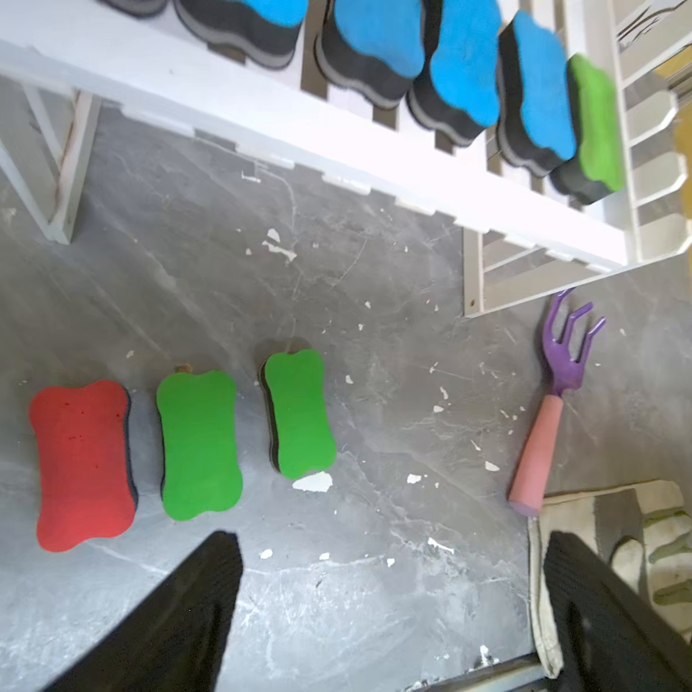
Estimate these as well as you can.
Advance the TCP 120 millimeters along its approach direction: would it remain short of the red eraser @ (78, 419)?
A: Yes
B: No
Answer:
B
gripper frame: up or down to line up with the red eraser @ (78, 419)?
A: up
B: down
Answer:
B
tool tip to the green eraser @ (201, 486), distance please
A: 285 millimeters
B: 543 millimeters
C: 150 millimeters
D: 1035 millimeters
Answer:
C
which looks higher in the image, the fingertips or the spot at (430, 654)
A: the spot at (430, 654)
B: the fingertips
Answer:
B
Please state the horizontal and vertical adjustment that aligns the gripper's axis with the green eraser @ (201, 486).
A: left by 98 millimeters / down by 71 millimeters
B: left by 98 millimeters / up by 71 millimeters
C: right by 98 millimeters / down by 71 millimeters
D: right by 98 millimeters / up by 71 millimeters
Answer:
A
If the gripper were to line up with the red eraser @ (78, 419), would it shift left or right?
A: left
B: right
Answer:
A
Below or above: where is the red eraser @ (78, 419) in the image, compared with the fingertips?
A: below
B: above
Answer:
B
